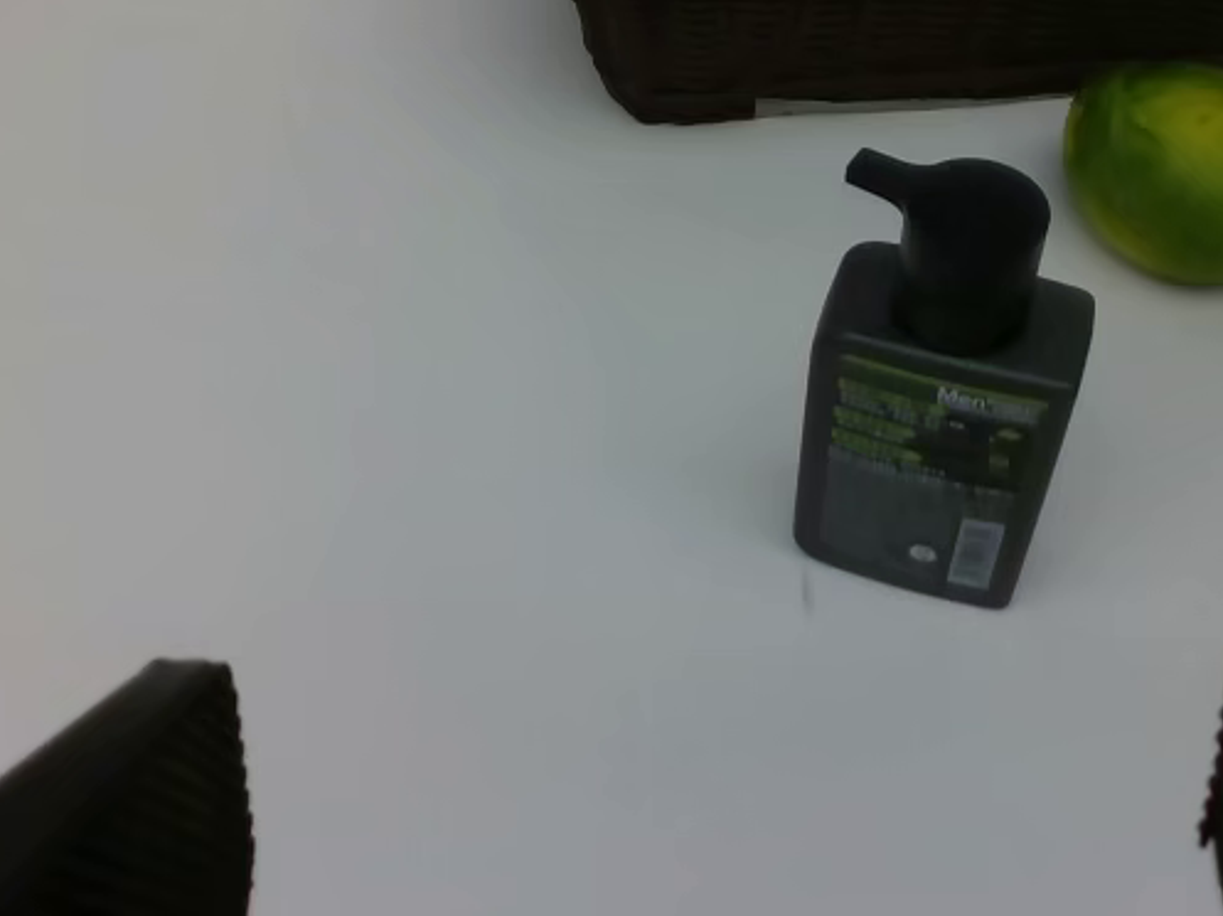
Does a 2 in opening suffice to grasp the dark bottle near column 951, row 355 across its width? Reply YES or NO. NO
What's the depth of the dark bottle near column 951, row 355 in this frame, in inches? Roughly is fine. 14
